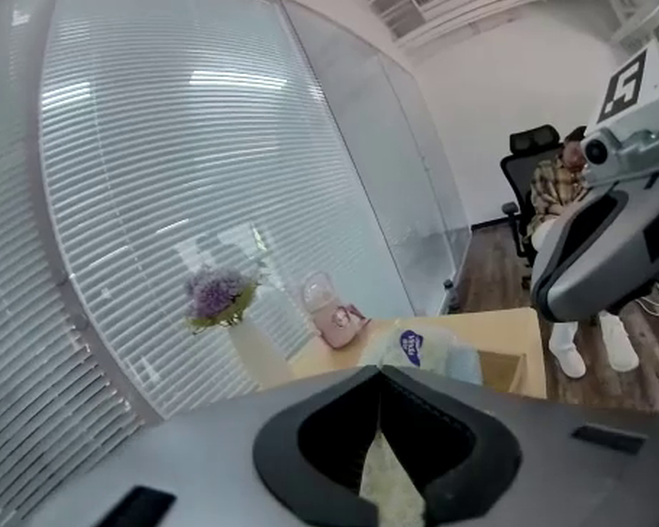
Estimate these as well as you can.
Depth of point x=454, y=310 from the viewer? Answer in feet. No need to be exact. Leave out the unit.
5
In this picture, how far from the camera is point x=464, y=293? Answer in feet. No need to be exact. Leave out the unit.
5
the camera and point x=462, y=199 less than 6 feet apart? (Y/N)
N
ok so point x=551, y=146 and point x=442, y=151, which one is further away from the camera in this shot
point x=442, y=151
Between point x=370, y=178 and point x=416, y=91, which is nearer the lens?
point x=370, y=178
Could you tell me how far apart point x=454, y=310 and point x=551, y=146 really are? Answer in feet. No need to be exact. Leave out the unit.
5
